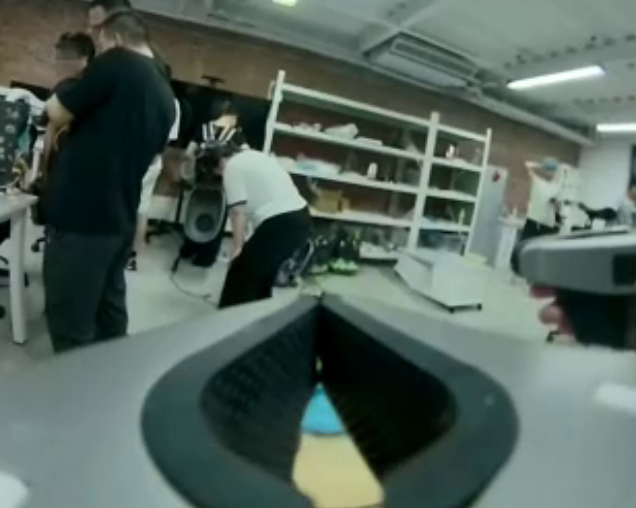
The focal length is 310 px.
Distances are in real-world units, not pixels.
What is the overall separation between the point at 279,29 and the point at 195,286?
305.1 cm

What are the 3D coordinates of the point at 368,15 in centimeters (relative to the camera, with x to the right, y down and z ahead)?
(53.8, -233.6, 246.4)

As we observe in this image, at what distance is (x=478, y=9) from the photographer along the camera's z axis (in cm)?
215.1

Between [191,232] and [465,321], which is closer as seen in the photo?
[191,232]

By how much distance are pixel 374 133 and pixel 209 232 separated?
8.350 feet

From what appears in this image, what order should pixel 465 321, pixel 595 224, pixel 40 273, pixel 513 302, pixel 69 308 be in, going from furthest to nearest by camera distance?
pixel 513 302 > pixel 465 321 > pixel 595 224 > pixel 40 273 > pixel 69 308

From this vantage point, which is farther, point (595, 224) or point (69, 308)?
point (595, 224)

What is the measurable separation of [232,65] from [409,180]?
2.83 m

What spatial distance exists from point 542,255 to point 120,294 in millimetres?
1399

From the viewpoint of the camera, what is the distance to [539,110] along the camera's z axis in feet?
14.46

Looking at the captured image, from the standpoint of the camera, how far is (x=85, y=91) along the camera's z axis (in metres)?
0.71

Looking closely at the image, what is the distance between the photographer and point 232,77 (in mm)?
3163

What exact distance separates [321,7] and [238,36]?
1099mm

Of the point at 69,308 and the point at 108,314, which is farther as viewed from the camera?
the point at 108,314

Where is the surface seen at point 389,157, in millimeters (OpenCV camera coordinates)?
(981, -1263, 4031)

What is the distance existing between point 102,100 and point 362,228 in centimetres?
350.7

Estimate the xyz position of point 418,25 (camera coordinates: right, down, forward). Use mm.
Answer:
(1186, -2488, 2767)

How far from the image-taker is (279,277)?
284.5 centimetres

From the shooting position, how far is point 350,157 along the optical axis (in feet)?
12.35

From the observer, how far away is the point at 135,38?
2.751 feet

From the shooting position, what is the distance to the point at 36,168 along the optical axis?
250.0 centimetres

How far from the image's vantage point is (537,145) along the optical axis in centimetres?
509.2

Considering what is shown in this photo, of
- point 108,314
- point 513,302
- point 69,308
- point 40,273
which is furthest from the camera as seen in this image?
point 513,302
